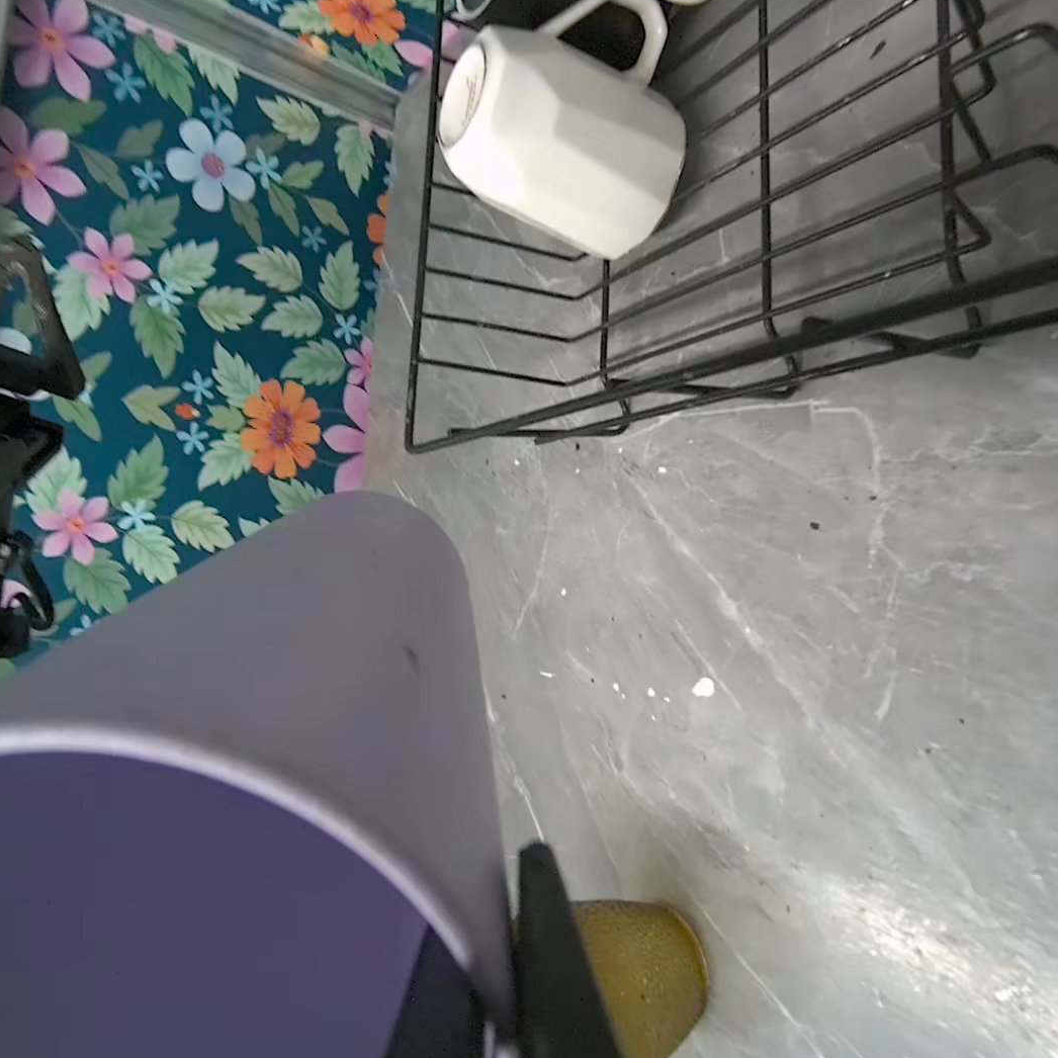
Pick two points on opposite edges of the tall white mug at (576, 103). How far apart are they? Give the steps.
Actual span ≈ 12.0 cm
Endpoints: (465, 50), (684, 155)
Apparent span = sqrt((684 - 465)^2 + (155 - 50)^2) = 243 px
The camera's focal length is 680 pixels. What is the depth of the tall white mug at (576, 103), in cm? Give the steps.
Distance = focal length * actual span / apparent span = 680 * 12.0 / 243 = 33.6 cm
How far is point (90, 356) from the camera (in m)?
0.685
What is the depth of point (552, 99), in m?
0.317
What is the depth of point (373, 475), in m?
0.715
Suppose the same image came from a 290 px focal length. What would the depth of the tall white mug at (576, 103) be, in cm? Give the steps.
Distance = focal length * actual span / apparent span = 290 * 12.0 / 243 = 14.3 cm
